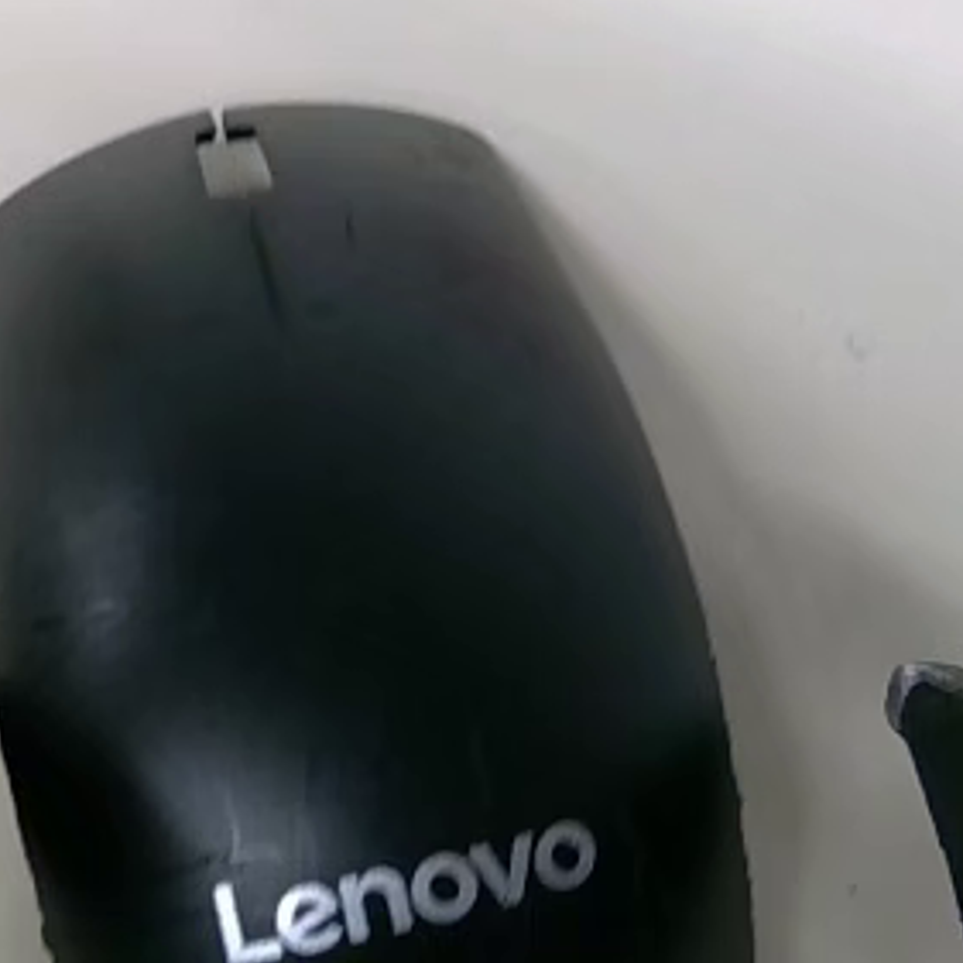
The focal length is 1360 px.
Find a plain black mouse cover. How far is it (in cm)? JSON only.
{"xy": [361, 714], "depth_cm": 9.5}
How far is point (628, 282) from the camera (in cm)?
14.0
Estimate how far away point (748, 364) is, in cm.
13.4
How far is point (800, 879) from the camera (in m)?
0.108
